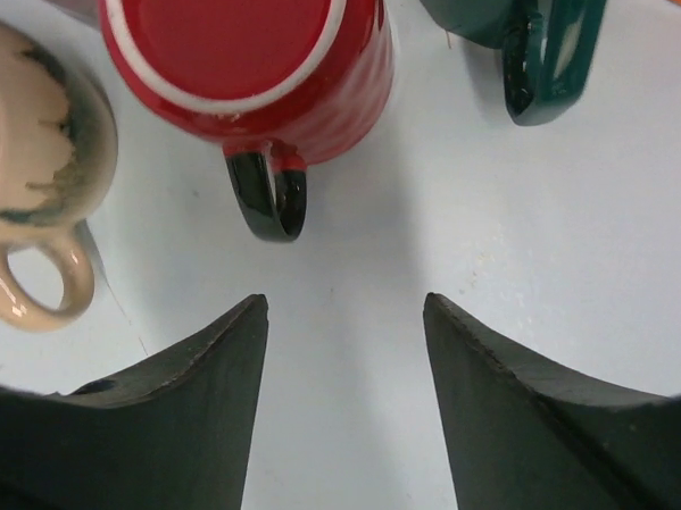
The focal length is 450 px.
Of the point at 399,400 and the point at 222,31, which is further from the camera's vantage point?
the point at 399,400

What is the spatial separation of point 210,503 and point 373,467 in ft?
0.502

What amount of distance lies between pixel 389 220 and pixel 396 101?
0.054 metres

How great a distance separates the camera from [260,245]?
217mm

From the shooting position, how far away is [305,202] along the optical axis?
20.3 centimetres

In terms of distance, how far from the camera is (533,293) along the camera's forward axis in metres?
0.202

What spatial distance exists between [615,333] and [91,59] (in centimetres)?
27.9

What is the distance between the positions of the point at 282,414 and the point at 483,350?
159 millimetres

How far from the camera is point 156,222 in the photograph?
0.222m

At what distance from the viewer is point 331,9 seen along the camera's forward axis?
11.7 cm

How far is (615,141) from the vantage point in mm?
188

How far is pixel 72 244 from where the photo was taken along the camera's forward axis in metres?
0.208

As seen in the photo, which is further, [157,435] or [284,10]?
[284,10]

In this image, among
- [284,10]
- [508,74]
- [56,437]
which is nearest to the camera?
[56,437]

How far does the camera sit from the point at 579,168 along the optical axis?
19.2cm

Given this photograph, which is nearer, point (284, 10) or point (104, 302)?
point (284, 10)

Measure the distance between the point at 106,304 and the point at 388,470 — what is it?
169 mm

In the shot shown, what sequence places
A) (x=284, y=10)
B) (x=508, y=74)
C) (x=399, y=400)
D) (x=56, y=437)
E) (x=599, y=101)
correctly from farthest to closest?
(x=399, y=400) > (x=599, y=101) > (x=508, y=74) > (x=284, y=10) > (x=56, y=437)

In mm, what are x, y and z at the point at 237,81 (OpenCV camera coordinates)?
(-28, -48, 122)

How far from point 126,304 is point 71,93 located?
0.104 m

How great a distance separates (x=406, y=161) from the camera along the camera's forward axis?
0.661 feet

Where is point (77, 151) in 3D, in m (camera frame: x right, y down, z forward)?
(-0.108, -0.043, 0.183)

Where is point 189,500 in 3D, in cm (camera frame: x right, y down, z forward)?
(-2.7, 4.4, 8.0)
